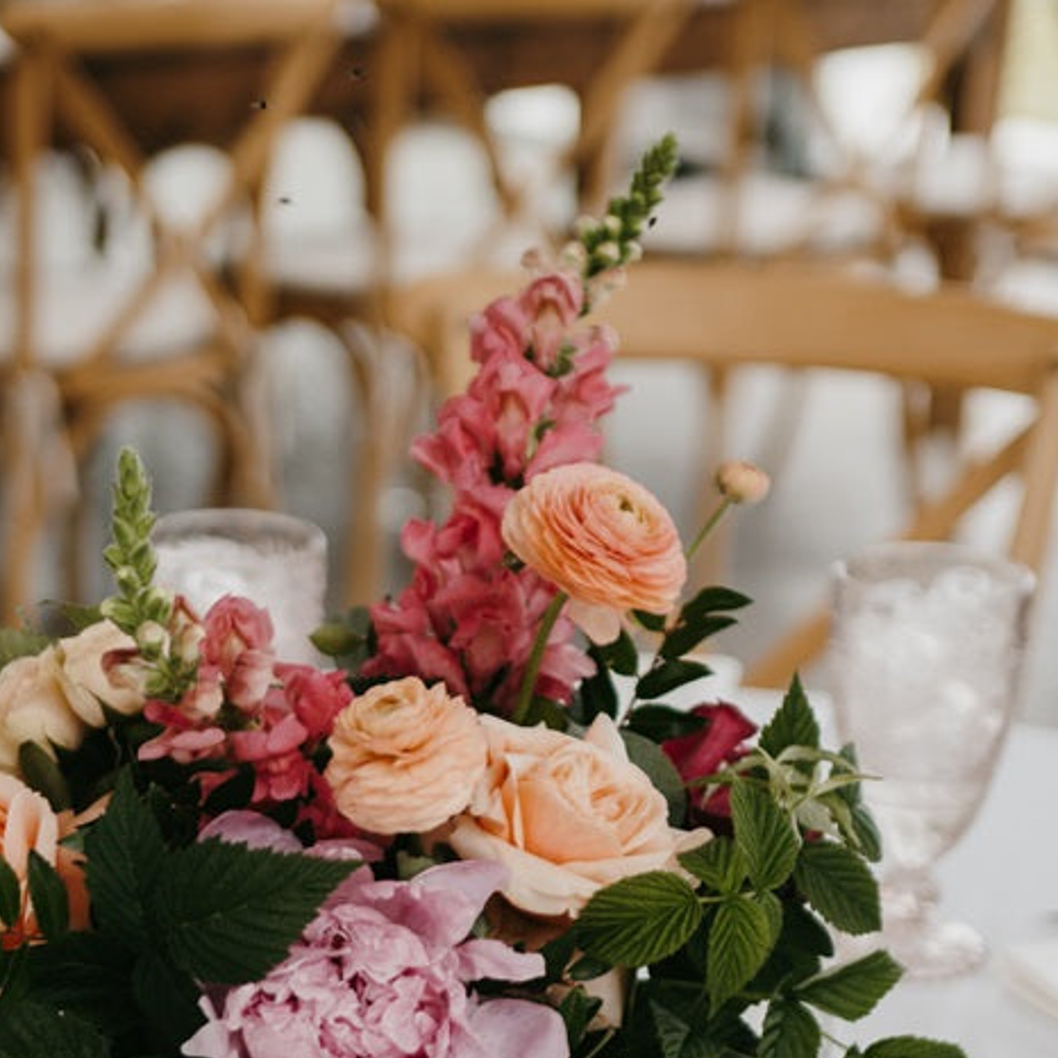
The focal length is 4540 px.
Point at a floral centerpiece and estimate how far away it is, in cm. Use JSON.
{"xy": [393, 854], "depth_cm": 138.8}
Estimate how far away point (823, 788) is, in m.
1.417
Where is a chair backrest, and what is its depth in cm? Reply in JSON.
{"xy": [854, 343], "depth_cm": 224.5}
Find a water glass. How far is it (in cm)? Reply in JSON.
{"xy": [927, 714], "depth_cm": 169.6}
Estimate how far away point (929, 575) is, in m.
1.742
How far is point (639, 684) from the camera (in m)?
1.489
